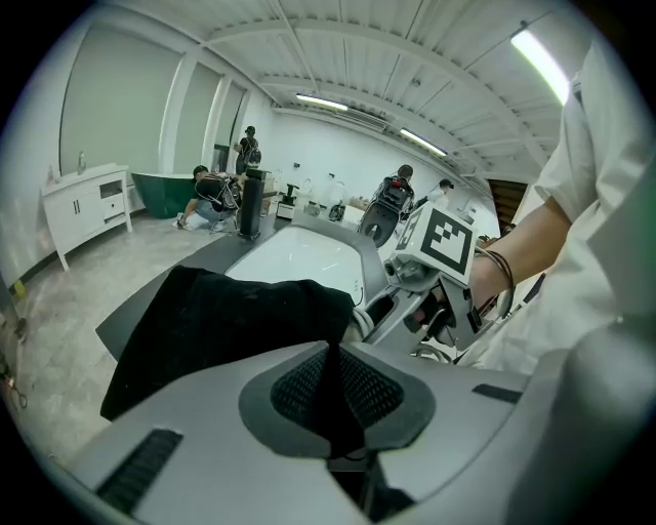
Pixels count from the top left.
Using depth, how far is the surface at (x=416, y=179) from the surface at (x=297, y=158)? Write numbers in words. Eleven feet.
How far does the surface at (x=247, y=131) lie from the point of view of this shot? Write numbers in words. Nine feet.
Which of the two, the surface at (x=452, y=168) or the surface at (x=452, y=312), is further from the camera? The surface at (x=452, y=168).
What distance is the surface at (x=427, y=191) from the camera at? Write numbers in words. Thirteen feet.
How far into the scene is the surface at (x=335, y=197), counting from the camera? Write numbers in words. Fourteen feet.
Distance from the surface at (x=335, y=197) to the surface at (x=452, y=312)? Write numbers in words. Fifteen feet.
What distance separates the surface at (x=247, y=131) from the surface at (x=452, y=168)? Write numbers in words. Eighteen feet.
Guess how far the surface at (x=297, y=158) is from the lens. Write numbers in words. Thirteen feet.
